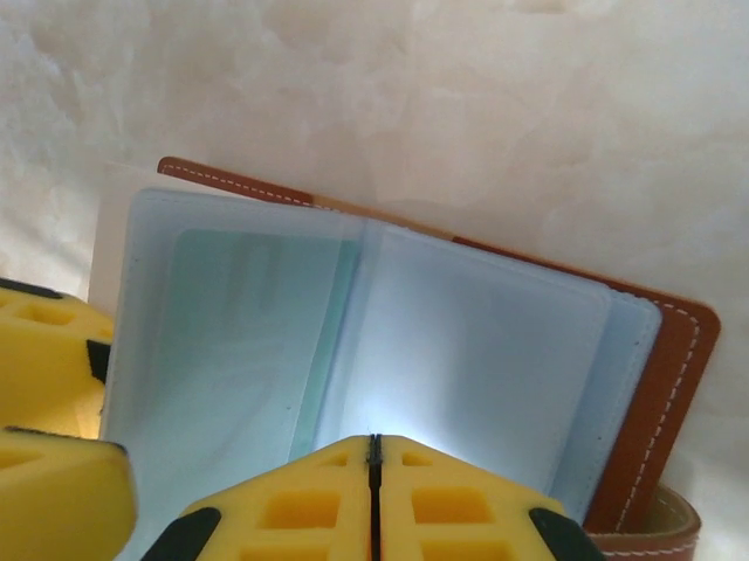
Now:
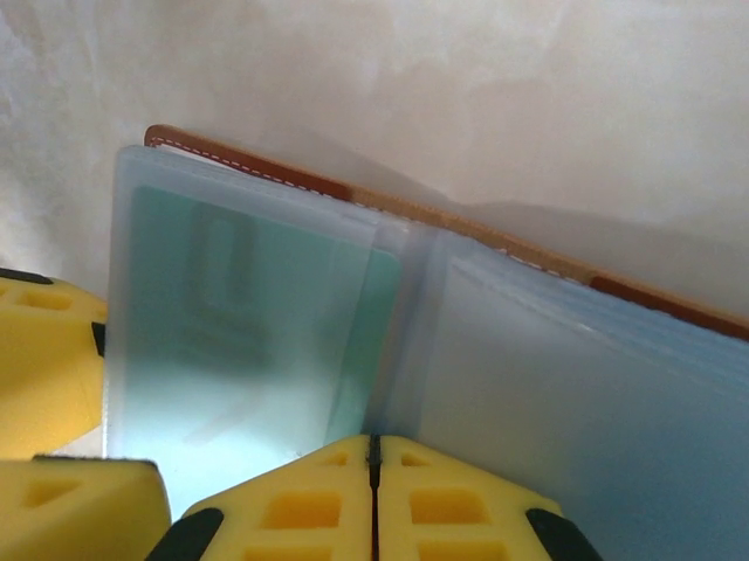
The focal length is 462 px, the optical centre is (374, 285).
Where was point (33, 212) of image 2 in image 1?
[61, 239]
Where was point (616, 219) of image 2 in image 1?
[443, 204]
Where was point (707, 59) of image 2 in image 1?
[475, 117]
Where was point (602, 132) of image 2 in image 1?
[431, 157]
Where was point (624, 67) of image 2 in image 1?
[438, 122]
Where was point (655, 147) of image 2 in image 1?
[458, 164]
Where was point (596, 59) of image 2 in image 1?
[425, 118]
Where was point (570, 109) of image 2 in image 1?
[415, 145]
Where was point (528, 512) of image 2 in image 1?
on the gripper
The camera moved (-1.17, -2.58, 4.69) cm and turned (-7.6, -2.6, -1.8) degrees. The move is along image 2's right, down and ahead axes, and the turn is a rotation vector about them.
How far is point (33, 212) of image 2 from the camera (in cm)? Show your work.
In image 1: (61, 239)
Lens distortion: small
Without the rotation = (61, 239) rotated by (7.6, 2.6, 1.8) degrees = (86, 169)
Shift in x = 86 - 33 = 53 px
Pixels from centre = 86 - 374 = -288 px
Depth = (focal length * move right - pixels from centre * move ahead) / shift = (462 * (-1.17) - (-288) * 4.69) / 53 = (-540.54 - (-1350.72)) / 53 = 810.18 / 53 = 15.3 cm
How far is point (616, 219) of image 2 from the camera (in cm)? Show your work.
In image 1: (443, 204)
Lens distortion: small
Without the rotation = (443, 204) rotated by (7.6, 2.6, 1.8) degrees = (471, 141)
Shift in x = 471 - 616 = -145 px
Pixels from centre = 471 - 374 = 97 px
Depth = (focal length * move right - pixels from centre * move ahead) / shift = (462 * (-1.17) - 97 * 4.69) / (-145) = (-540.54 - 454.93) / (-145) = -995.47 / (-145) = 6.9 cm
